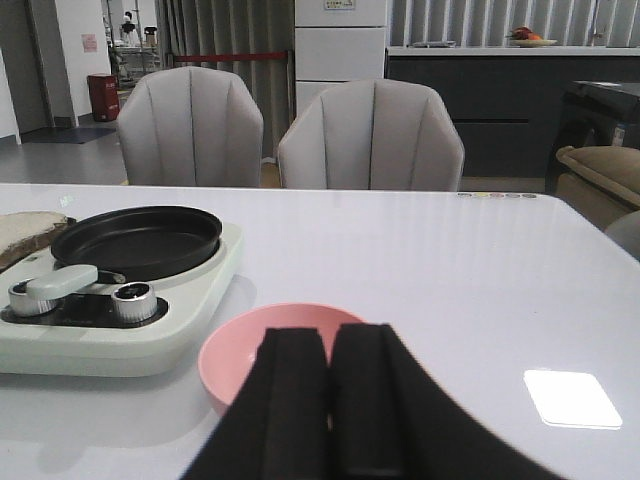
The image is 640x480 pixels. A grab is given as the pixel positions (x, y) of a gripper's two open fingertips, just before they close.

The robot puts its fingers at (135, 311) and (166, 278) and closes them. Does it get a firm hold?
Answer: No

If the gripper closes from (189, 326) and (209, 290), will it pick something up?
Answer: No

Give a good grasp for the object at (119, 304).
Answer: [[99, 314], [170, 301]]

